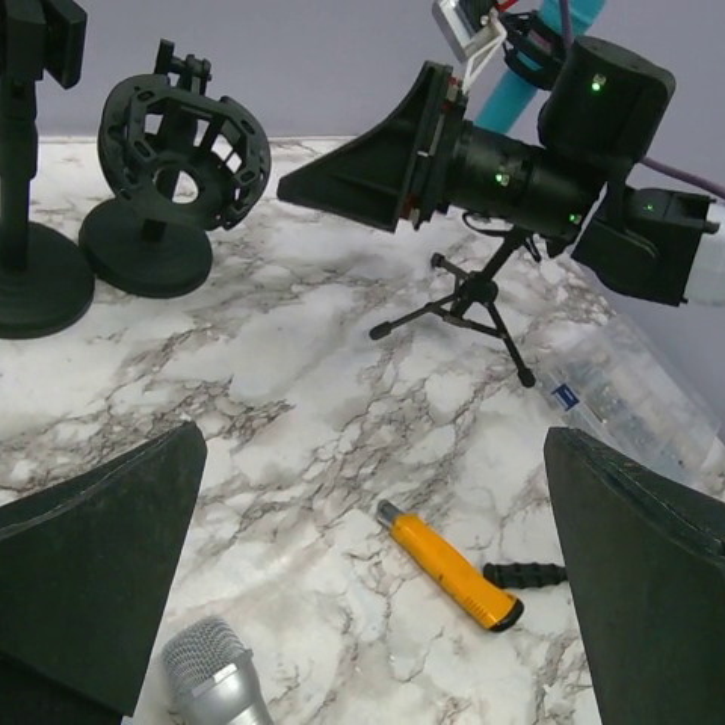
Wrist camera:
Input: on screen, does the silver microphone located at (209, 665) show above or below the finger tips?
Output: below
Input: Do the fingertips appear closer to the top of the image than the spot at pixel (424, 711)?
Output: yes
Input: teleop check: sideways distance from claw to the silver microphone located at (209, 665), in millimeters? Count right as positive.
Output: -102
